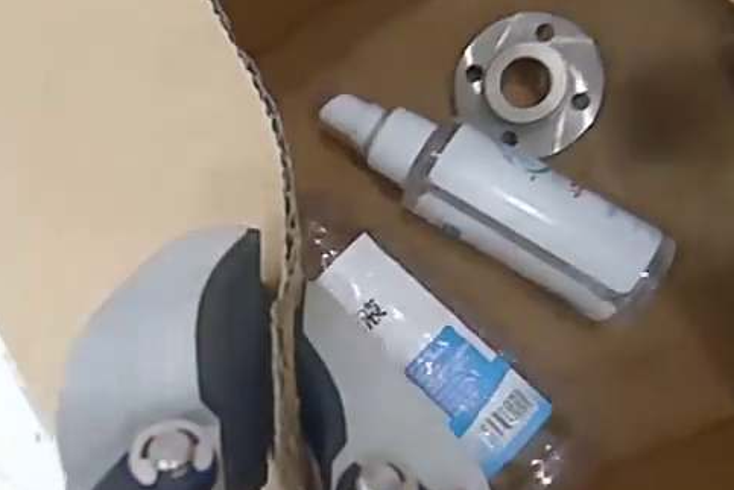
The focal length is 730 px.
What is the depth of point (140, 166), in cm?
14.6
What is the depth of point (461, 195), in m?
0.27
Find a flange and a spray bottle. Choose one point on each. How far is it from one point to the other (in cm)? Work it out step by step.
Flange: at (528, 84), depth ≈ 26.9 cm
Spray bottle: at (506, 210), depth ≈ 26.6 cm
Offset in the image plane ≈ 4.8 cm
Depth offset = 26.9 − 26.6 = 0.3 cm
Straight-line distance = √(offset in the image plane² + depth offset²) = √(4.8² + 0.3²) = 4.8 cm
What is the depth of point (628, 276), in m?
0.25
